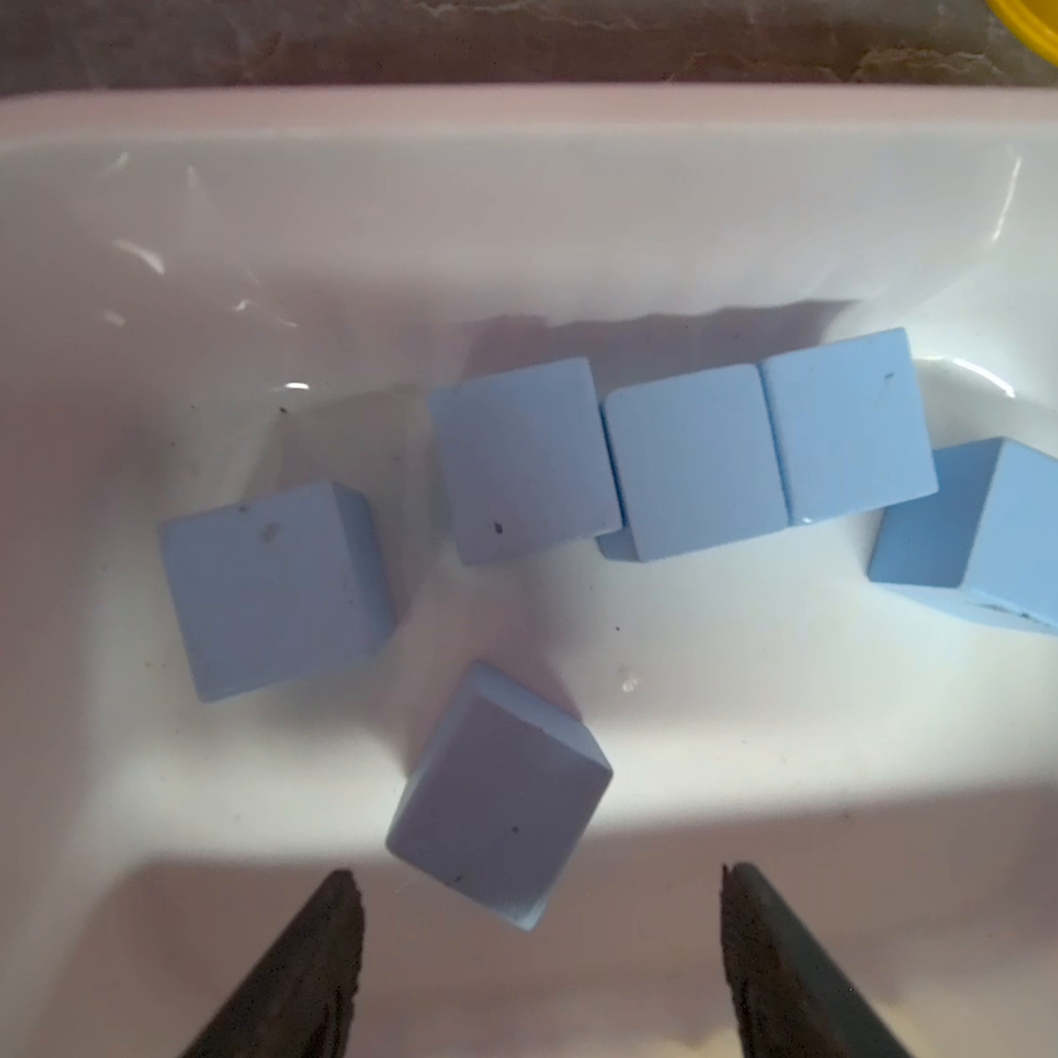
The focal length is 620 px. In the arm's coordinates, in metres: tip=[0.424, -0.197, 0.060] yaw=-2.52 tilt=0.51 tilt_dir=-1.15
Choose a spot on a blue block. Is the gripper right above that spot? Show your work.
Blue block: at (496, 792)
Where the gripper would land: (533, 856)
Offset right in the image ≈ -0.007 m
Offset up in the image ≈ 0.011 m
Image right, in the arm's axes = (cos(yaw), sin(yaw)) = (cos(-2.52), sin(-2.52)) = (-0.813, -0.582)
Image up, in the arm's axes = (-sin(yaw), cos(yaw)) = (0.582, -0.813)
Move = offset right · image right + offset up · image up = -0.007 · (-0.813, -0.582) + 0.011 · (0.582, -0.813) = (0.012, -0.005) m
Target = tip + move = (0.424, -0.197) + (0.012, -0.005) = (0.436, -0.202) m
Length of the move = √(0.012² + (-0.005)²) = 0.013 m
Lined up (within 0.02 m)? 0.013 < 0.02, so yes
